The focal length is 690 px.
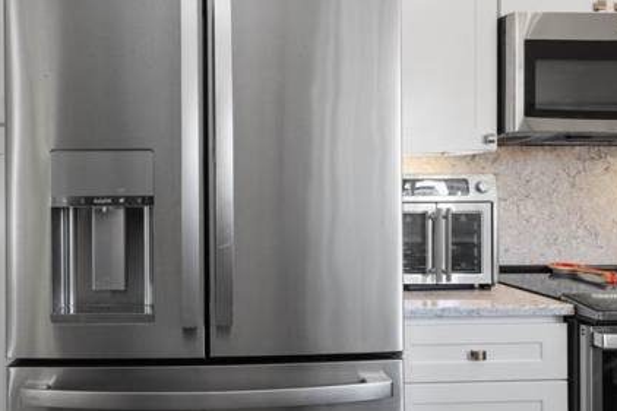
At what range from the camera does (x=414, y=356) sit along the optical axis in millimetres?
1943

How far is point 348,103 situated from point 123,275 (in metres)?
0.64

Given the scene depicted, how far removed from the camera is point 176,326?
1507 mm

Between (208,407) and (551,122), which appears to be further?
(551,122)

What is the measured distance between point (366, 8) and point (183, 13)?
0.41m

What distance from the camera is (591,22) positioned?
2.34 m

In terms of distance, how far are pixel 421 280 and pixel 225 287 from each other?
0.92m

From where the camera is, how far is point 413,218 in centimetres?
227

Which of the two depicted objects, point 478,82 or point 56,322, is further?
point 478,82

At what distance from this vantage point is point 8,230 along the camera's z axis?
4.74 feet

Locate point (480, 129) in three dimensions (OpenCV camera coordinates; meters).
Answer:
(0.54, -0.24, 2.32)

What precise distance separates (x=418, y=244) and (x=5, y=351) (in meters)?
1.30

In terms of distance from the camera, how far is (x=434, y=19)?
90.0 inches

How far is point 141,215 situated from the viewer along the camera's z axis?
1.53 m

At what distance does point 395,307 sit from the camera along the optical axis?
162cm

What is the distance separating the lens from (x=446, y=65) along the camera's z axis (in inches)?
90.5

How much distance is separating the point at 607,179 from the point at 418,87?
0.92 m

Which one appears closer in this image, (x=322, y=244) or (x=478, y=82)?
(x=322, y=244)

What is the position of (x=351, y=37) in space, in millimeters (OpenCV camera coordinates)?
(92, -375, 1569)

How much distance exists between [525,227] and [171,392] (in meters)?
1.64

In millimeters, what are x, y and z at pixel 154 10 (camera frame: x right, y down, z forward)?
(-338, -427, 1479)
